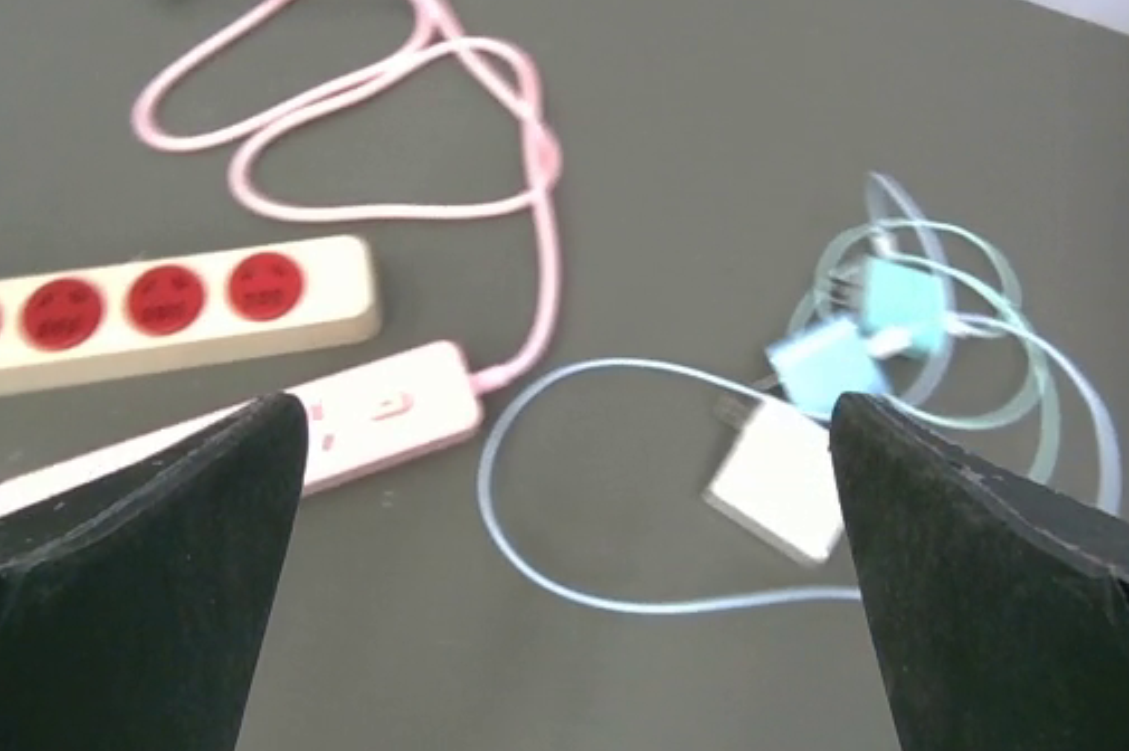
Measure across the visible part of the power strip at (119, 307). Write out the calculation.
Real size ≈ 5.0 cm
Edge pixels: (113, 267), (129, 373)
Size in the image = √((129 − 113)² + (373 − 267)²) = 107 px
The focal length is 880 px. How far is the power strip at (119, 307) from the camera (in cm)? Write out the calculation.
Distance = focal length × real size ÷ size in the image = 880 × 5.0 ÷ 107 = 41.1 cm
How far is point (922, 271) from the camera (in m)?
0.445
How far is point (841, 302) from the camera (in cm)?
45.9
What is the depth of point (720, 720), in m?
0.370
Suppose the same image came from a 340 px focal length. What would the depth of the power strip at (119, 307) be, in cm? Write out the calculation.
Distance = focal length × real size ÷ size in the image = 340 × 5.0 ÷ 107 = 15.9 cm
